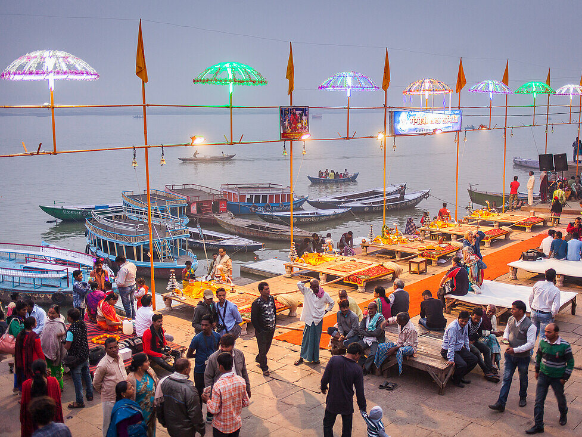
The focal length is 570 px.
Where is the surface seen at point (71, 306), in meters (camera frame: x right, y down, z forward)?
(-8.73, 3.49, 22.66)

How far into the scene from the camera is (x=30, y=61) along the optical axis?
1158 cm

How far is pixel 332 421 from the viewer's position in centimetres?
663

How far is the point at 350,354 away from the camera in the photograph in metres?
6.59

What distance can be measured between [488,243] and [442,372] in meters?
12.3

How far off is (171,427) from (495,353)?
540 centimetres

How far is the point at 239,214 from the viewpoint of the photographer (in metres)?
47.8

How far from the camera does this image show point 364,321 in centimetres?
908

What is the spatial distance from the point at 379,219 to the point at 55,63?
3725 centimetres

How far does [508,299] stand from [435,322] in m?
2.79

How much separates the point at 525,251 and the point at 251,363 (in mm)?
9768

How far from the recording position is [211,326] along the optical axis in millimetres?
7359

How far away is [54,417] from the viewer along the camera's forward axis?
18.9 ft

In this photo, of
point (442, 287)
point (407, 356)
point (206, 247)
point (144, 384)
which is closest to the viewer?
point (144, 384)

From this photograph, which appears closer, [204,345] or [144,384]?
[144,384]

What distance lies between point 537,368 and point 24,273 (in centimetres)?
2074

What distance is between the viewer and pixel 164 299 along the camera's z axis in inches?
518

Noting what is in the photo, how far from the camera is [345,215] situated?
46128 mm

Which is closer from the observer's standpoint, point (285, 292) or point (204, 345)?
point (204, 345)

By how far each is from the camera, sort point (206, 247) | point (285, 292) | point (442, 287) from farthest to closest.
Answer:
point (206, 247)
point (285, 292)
point (442, 287)

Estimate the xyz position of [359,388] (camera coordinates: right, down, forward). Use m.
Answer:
(0.80, 1.98, 6.57)

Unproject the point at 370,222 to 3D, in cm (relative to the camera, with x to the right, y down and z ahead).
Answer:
(638, 29, 4510)

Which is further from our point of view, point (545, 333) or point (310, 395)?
point (310, 395)
